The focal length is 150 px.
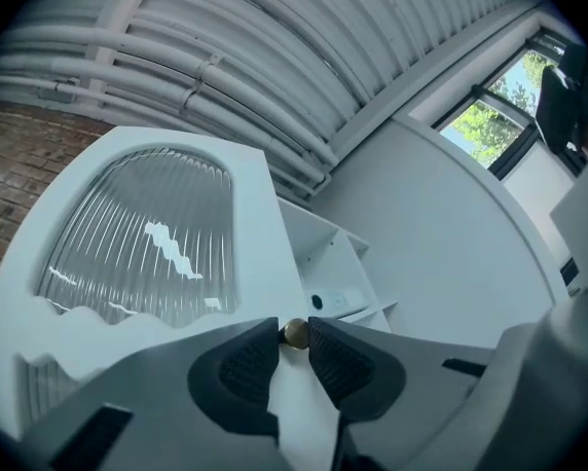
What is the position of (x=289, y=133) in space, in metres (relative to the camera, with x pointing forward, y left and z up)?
(0.827, 0.027, 0.605)

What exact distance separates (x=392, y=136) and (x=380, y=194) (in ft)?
1.694

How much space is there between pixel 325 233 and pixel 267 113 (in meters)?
0.693

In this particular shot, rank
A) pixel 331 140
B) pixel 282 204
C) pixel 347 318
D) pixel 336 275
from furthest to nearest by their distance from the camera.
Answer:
pixel 331 140
pixel 336 275
pixel 282 204
pixel 347 318

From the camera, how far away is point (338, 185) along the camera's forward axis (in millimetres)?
1223

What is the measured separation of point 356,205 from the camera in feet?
3.470

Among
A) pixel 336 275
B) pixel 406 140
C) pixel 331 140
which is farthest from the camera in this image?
pixel 331 140

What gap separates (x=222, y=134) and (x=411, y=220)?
1184 millimetres

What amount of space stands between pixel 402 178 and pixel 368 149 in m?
0.414

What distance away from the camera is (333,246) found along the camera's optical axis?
0.606 m

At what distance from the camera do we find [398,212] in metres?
0.822

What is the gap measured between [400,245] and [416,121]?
0.955 metres

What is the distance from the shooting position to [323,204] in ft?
4.262

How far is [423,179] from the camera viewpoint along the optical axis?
0.745m

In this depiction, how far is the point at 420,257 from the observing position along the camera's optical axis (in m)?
0.669

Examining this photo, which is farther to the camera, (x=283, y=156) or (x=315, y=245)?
(x=283, y=156)

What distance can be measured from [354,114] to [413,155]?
0.689m

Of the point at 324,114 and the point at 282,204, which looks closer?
the point at 282,204

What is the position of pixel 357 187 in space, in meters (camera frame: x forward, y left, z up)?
(1.088, -0.469, 0.359)

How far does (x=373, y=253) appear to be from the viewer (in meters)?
0.754

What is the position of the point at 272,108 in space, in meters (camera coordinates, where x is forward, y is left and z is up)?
(0.682, 0.109, 0.665)

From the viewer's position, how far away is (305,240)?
1.926 feet

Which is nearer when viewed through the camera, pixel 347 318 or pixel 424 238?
pixel 347 318
